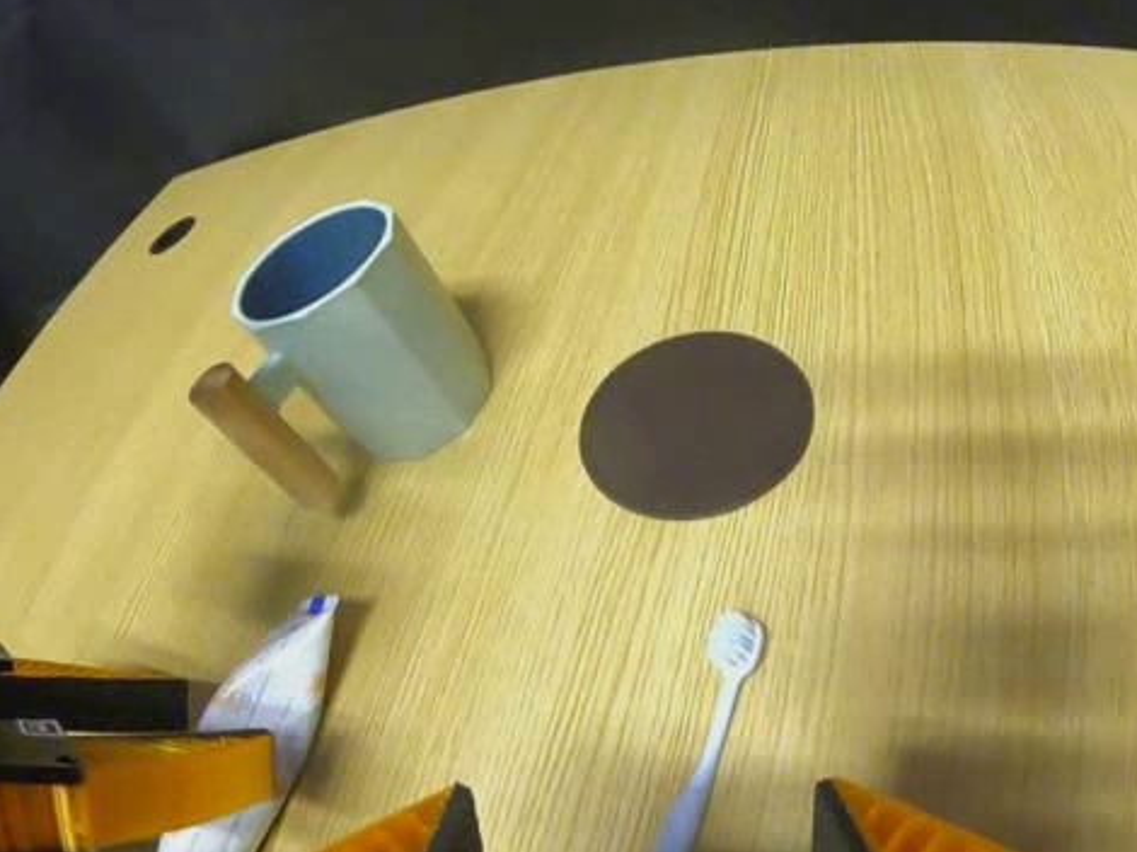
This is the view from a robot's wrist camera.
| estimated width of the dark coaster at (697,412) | 3.3 inches |
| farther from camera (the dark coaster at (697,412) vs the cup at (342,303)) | The dark coaster |
